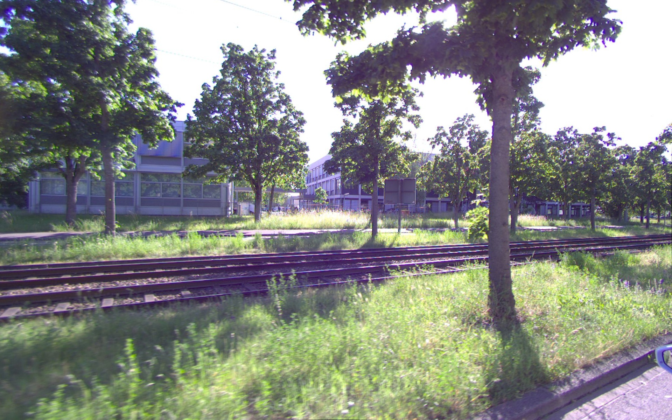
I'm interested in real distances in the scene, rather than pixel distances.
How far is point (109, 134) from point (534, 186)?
45.8 meters

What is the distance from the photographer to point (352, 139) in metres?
15.7

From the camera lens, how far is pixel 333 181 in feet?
230

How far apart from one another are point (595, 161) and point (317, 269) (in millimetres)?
31399

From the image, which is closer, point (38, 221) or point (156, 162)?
point (38, 221)

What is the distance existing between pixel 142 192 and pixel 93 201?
167 inches

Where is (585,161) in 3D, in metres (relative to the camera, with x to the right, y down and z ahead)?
(20.29, -3.99, 28.29)

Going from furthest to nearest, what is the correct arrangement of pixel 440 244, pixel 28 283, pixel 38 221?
pixel 38 221 > pixel 440 244 > pixel 28 283

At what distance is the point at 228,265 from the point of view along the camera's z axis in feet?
31.2

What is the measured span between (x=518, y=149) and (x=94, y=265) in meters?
24.5

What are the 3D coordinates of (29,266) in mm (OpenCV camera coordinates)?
(-8060, 1354, 8997)

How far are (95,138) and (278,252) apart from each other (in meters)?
7.10

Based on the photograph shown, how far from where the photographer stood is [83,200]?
30.1 m

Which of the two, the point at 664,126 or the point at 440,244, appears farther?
the point at 440,244

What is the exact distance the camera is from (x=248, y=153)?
2476 centimetres

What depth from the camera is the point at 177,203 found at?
35.5 m

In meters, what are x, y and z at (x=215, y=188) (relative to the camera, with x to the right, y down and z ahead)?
(-13.26, -2.46, 36.96)

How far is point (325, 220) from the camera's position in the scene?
30071 millimetres

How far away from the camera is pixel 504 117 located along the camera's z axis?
15.1 feet

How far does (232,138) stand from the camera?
2367cm

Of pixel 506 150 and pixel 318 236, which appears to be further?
pixel 318 236

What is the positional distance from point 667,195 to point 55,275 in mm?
57182

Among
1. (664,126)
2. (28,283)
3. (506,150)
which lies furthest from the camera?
(664,126)
